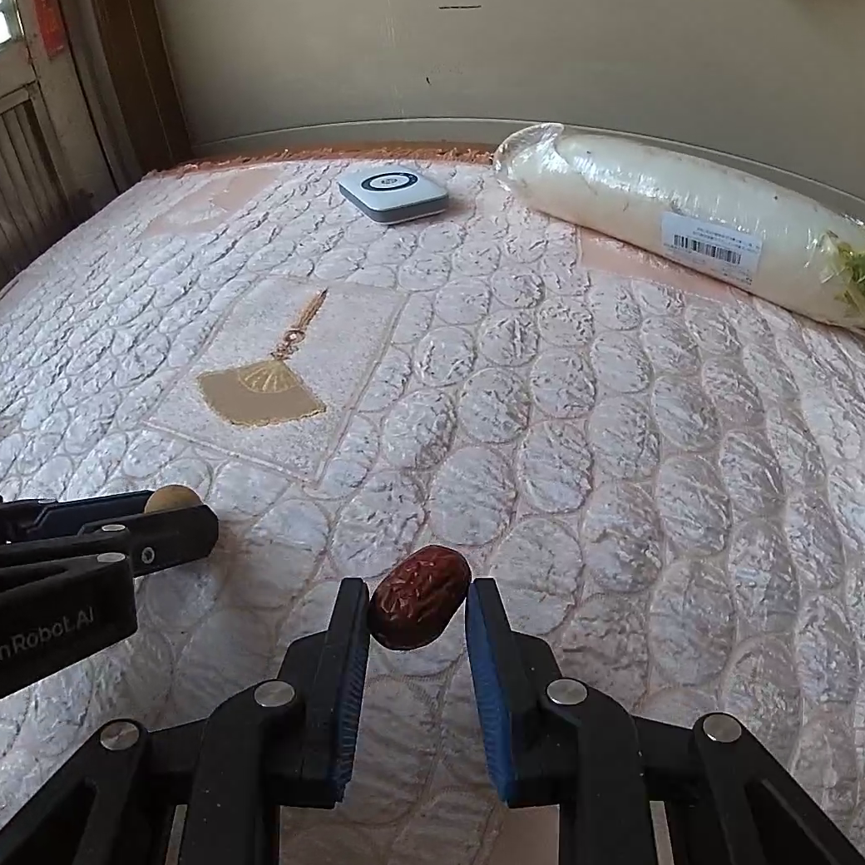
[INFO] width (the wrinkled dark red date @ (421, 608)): 0.7 inches
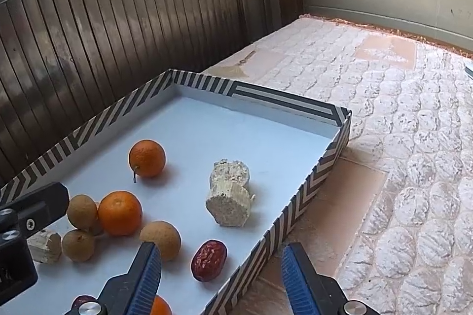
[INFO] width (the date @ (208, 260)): 0.8 inches
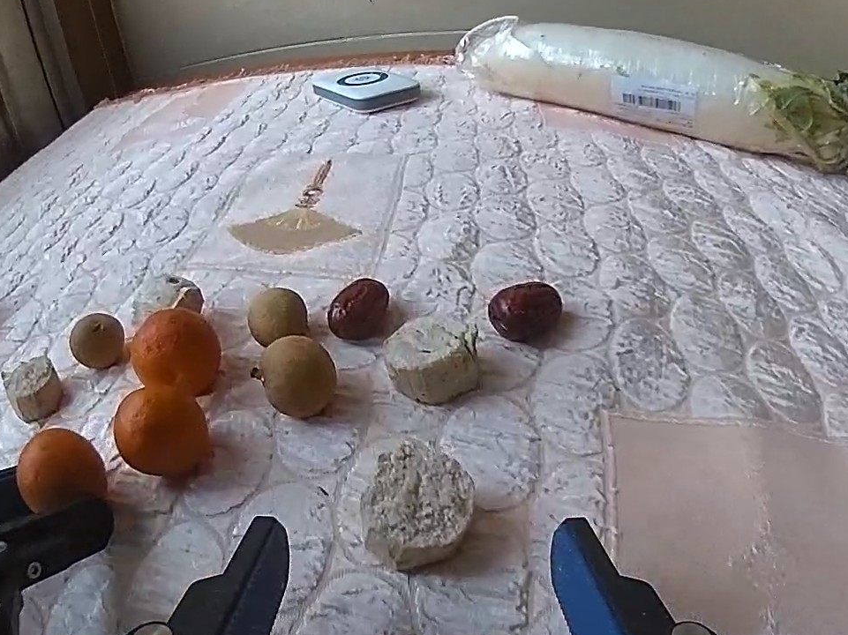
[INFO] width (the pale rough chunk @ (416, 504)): 1.1 inches
